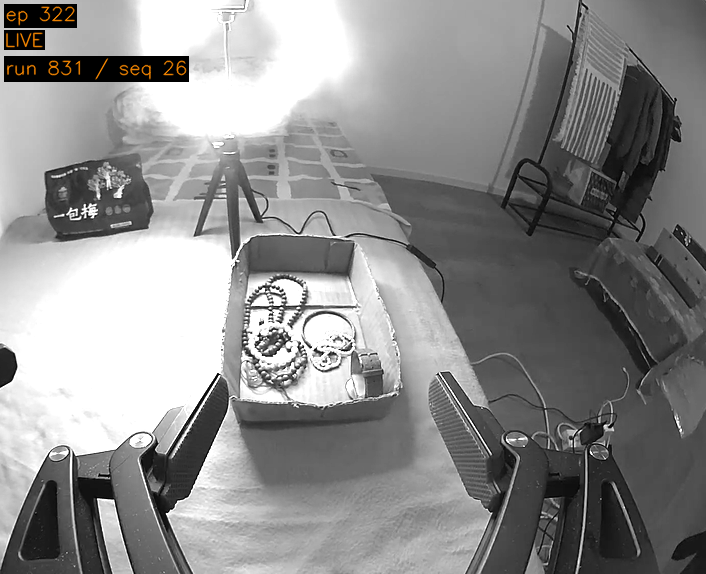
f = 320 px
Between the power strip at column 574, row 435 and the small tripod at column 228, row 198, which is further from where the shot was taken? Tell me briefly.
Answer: The power strip is further away.
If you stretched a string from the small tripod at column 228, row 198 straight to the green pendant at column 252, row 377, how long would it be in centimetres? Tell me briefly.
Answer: Approximately 28.9 cm.
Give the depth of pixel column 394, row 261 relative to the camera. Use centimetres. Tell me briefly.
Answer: Roughly 56.1 cm from the viewpoint.
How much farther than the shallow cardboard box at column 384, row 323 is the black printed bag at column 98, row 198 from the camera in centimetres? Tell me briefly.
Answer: Estimated 8.1 cm.
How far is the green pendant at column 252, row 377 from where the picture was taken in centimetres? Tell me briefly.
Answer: About 32.0 cm from the camera.
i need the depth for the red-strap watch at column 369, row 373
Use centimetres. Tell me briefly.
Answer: I'd say 29.3 cm.
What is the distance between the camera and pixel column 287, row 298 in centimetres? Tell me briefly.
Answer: It's about 42.6 cm away.
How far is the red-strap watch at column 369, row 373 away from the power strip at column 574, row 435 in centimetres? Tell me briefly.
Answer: Approximately 74.9 cm.
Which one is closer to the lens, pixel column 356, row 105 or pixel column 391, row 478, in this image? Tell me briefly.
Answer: Should be pixel column 391, row 478.
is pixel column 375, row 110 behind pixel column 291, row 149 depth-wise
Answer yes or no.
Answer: Yes.
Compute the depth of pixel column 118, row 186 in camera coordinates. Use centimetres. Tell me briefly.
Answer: It's 44.8 cm away.
